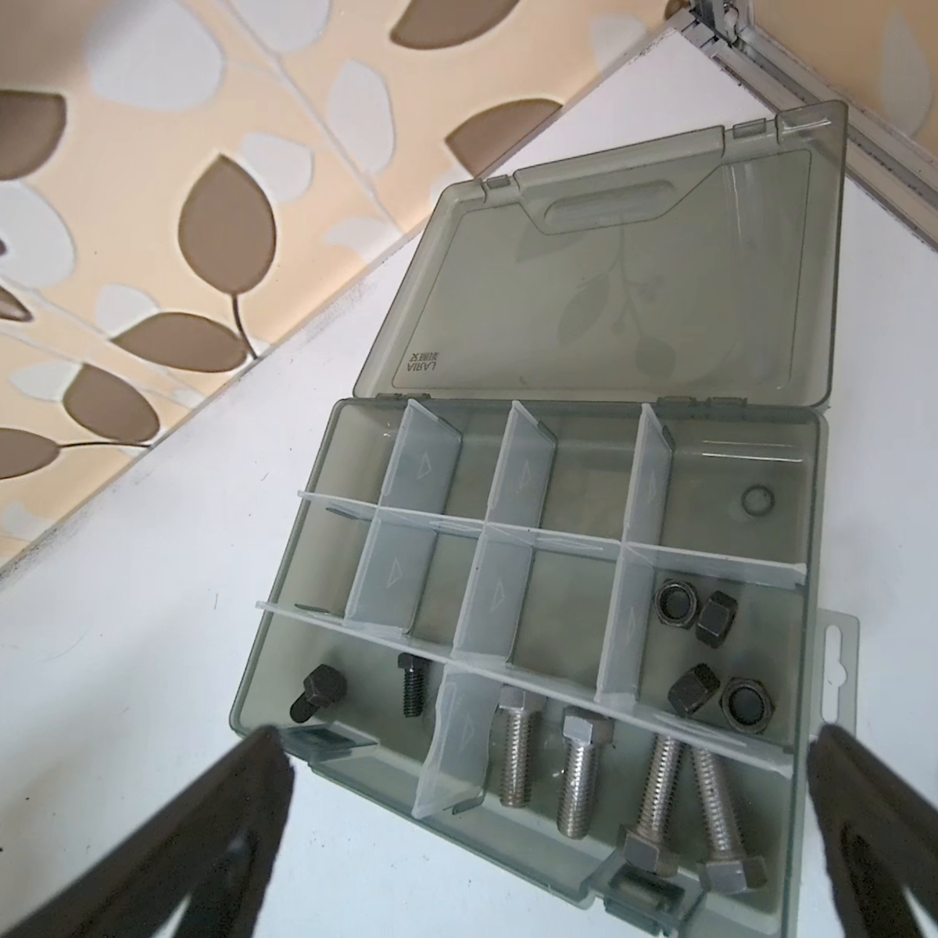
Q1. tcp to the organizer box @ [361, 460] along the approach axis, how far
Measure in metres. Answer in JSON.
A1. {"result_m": 0.268}

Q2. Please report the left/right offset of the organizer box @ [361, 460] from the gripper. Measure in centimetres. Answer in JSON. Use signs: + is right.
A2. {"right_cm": -12.7}

